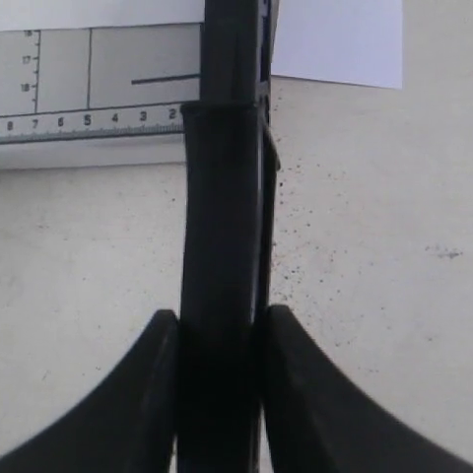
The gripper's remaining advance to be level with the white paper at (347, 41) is 84 millimeters.
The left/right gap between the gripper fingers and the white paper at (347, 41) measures 46 millimeters to the right.
